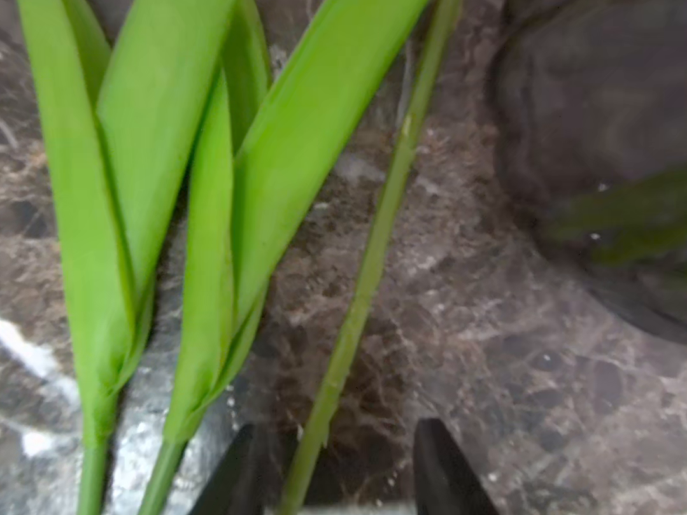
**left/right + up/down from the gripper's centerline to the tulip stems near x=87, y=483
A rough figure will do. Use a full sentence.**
In the plane normal to the approach direction, the tool must move to align with the tulip stems near x=87, y=483 by 2 in left and 1 in down.

